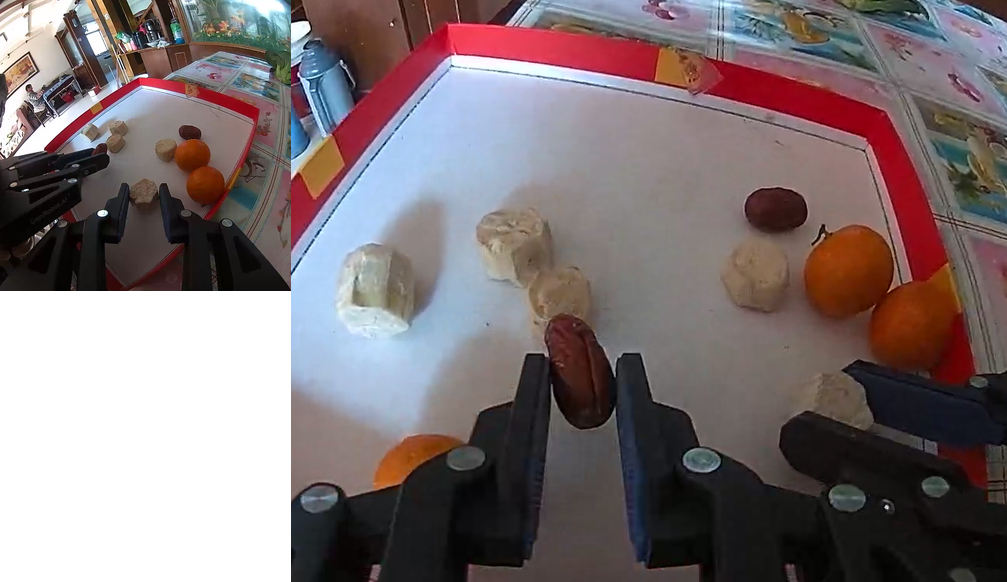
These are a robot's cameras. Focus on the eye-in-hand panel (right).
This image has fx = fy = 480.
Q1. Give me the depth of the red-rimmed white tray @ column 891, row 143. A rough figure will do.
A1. 9 inches.

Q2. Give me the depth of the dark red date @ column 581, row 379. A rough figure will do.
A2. 5 inches.

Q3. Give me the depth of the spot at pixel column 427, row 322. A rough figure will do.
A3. 6 inches.

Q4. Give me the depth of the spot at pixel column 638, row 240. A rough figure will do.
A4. 7 inches.

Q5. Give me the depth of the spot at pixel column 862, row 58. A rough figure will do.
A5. 13 inches.

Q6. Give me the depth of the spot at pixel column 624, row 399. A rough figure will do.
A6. 4 inches.

